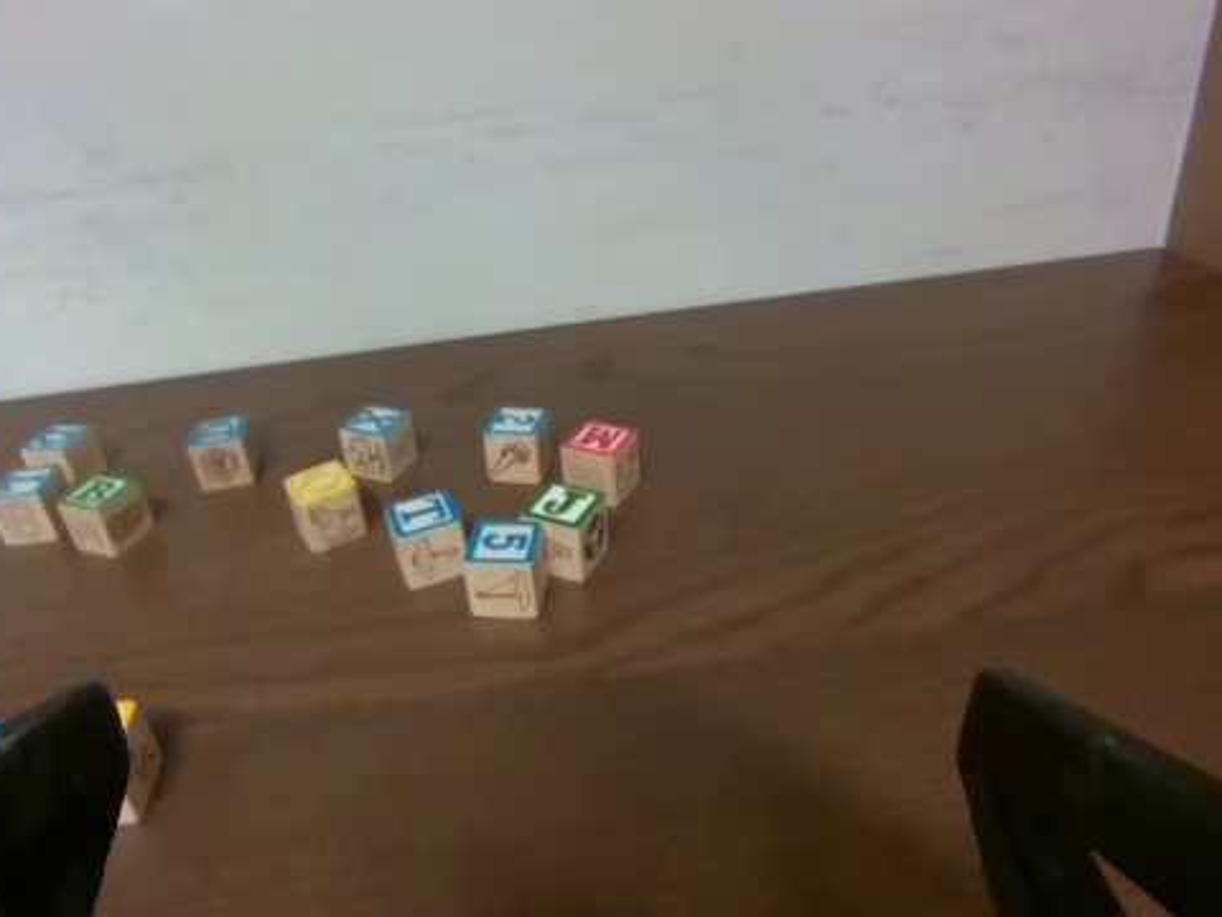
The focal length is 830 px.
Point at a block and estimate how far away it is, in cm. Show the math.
Position in the image: (423, 518)
Endpoints: (417, 498), (441, 581)
Apparent size = √((441 − 417)² + (581 − 498)²) = 86 px
Actual size ≈ 3.9 cm
Distance = focal length × actual size ÷ apparent size = 830 × 3.9 ÷ 86 = 37.6 cm
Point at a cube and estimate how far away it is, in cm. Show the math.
Position in the image: (566, 508)
Endpoints: (565, 485), (565, 579)
Apparent size = 579 − 485 = 94 px
Actual size ≈ 4.2 cm
Distance = focal length × actual size ÷ apparent size = 830 × 4.2 ÷ 94 = 37.1 cm
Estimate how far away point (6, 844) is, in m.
0.072
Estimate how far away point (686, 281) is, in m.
0.617
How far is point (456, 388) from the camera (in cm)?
55.0
